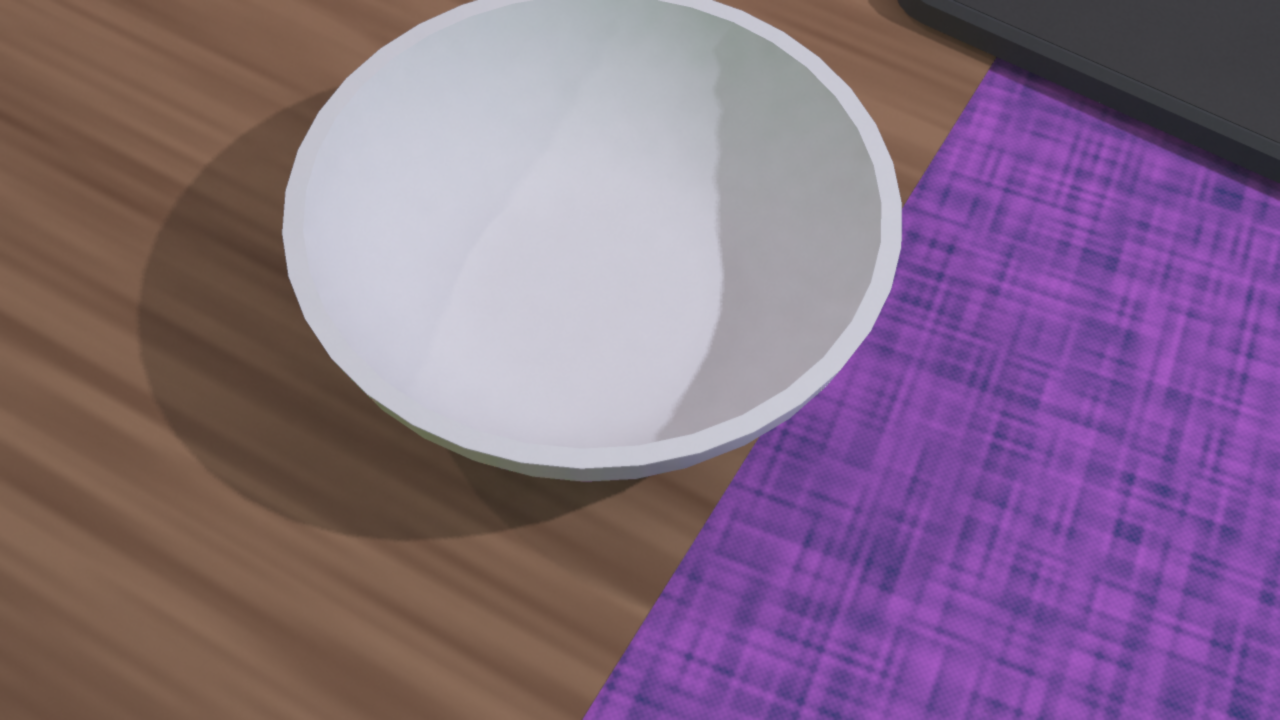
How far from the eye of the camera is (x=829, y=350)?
0.204 m

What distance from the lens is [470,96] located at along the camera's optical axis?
24.6 centimetres

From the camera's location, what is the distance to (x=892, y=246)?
214 millimetres

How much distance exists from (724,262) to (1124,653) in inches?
3.43

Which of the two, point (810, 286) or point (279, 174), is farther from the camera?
point (279, 174)

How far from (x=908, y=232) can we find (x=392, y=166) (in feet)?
0.291

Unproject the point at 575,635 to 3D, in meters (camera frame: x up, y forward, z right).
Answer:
(-0.040, 0.212, -0.009)

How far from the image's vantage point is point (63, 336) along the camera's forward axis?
0.783 feet

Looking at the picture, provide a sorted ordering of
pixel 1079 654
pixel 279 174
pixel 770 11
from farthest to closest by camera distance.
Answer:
pixel 770 11
pixel 279 174
pixel 1079 654

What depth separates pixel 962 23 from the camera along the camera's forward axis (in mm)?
272

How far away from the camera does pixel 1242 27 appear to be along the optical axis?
0.269 meters

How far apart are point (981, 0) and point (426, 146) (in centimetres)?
10.7

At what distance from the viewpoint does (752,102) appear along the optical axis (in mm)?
244

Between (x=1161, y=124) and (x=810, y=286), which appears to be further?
(x=1161, y=124)

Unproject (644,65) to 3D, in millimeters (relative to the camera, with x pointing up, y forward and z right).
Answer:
(50, 249, 1)

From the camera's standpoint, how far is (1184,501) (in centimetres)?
22.6
